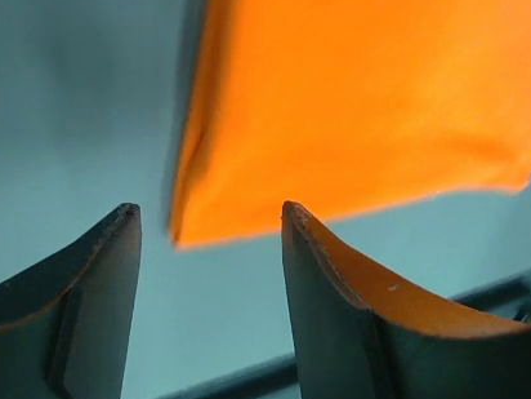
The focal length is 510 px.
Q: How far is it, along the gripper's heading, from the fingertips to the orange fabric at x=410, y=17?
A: About 0.069 m
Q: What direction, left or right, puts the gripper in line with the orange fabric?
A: Right
